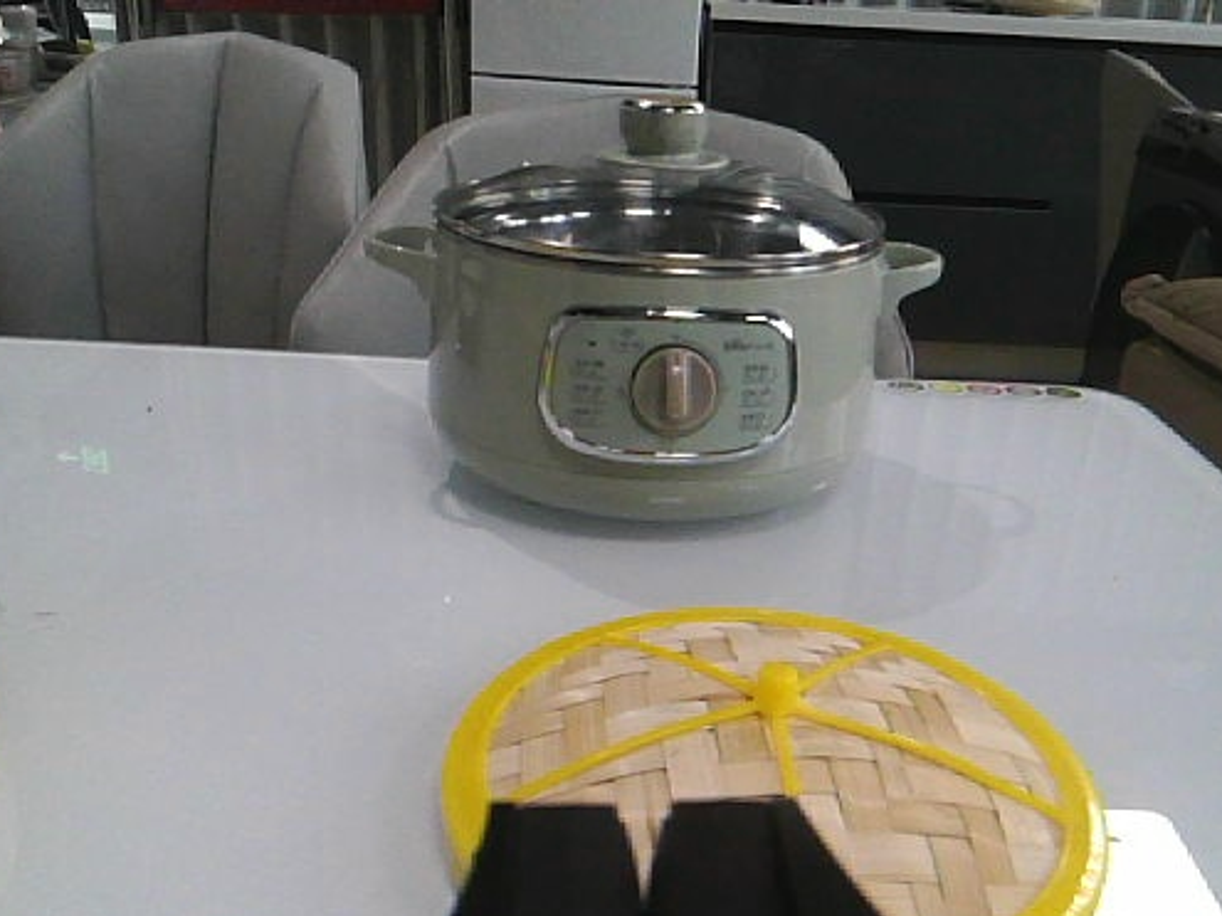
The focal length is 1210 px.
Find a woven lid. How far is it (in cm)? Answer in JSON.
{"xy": [939, 788], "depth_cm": 38.5}
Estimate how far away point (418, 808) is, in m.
0.417
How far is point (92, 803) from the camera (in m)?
0.410
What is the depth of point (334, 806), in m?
0.416
